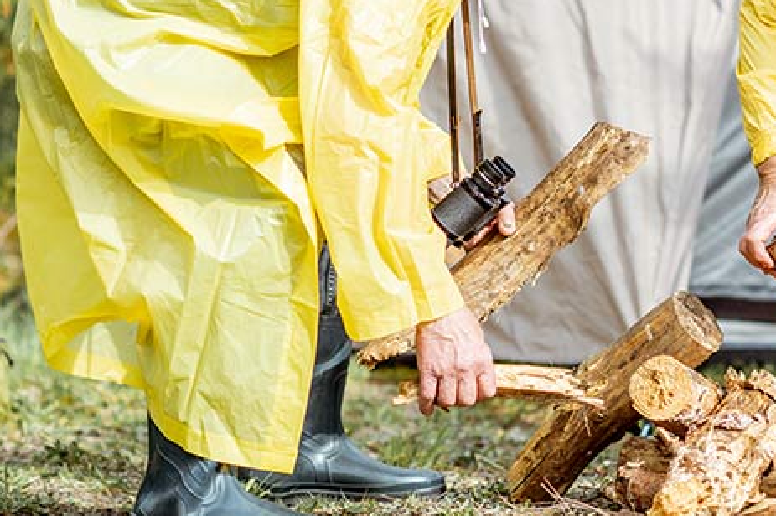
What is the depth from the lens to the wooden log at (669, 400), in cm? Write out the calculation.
Opposite edges: (633, 373), (706, 417)
Physical span parallel to the image plane: about 15.3 cm
Apparent span = sqrt((706 - 633)^2 + (417 - 373)^2) = 85 px
Focal length: about 1720 px
Depth = focal length * physical span / apparent span = 1720 * 15.3 / 85 = 309.6 cm
